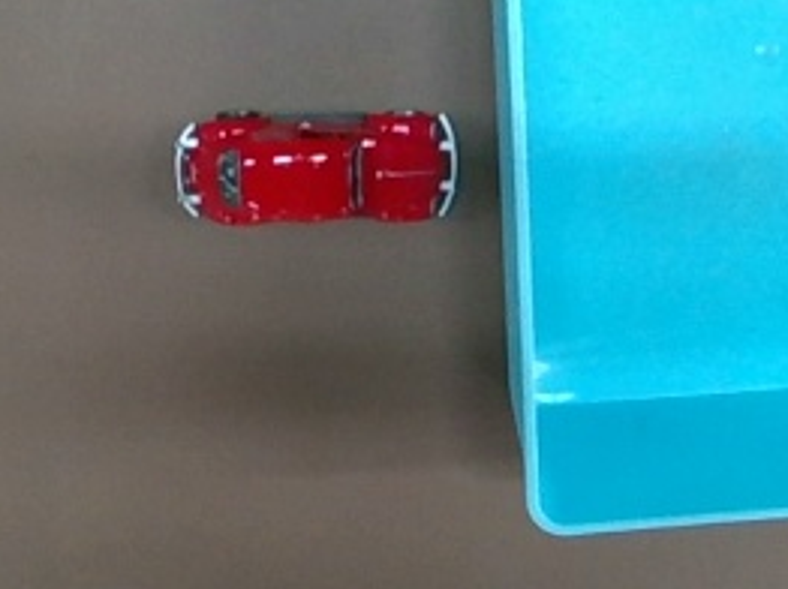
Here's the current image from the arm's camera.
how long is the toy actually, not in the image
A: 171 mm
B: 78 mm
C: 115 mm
C
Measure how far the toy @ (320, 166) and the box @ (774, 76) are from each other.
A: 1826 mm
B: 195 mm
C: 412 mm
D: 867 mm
B
